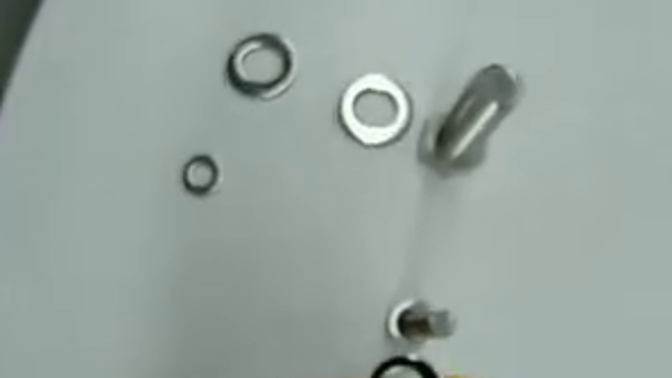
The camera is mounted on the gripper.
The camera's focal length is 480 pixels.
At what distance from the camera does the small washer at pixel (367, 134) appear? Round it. about 23 cm
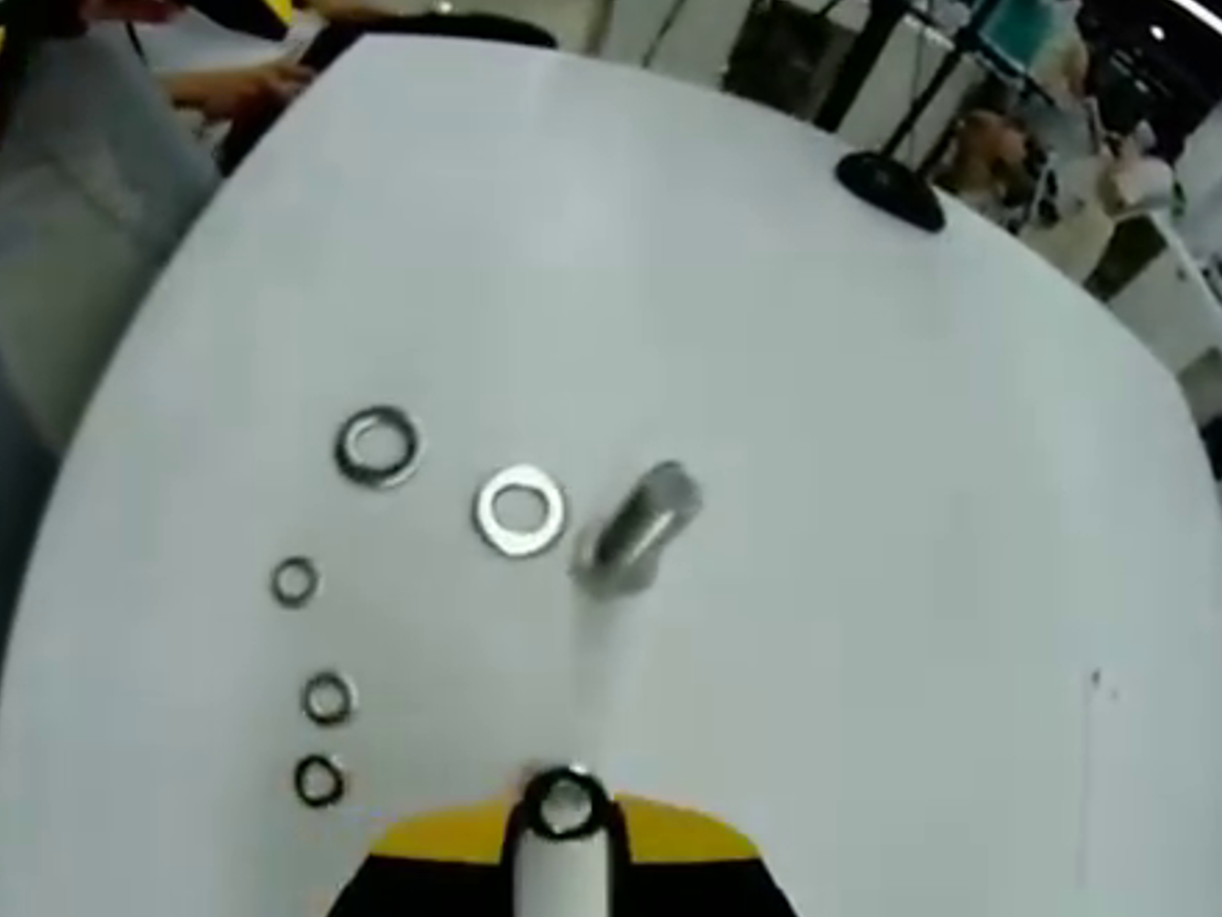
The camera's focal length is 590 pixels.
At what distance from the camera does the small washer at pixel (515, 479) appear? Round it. about 23 cm
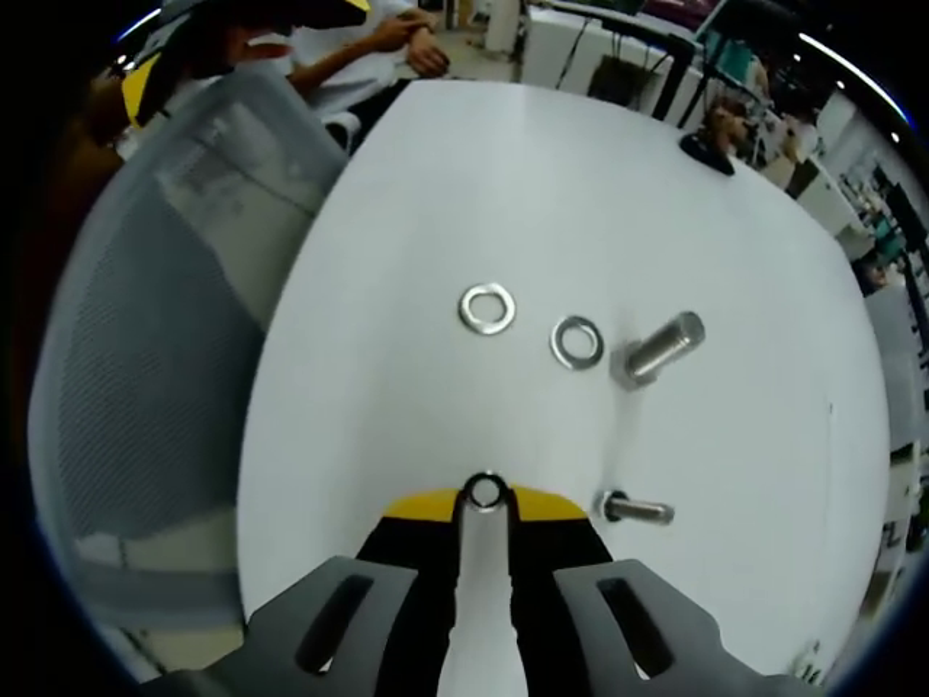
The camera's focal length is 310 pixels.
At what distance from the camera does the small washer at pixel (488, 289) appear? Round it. about 20 cm
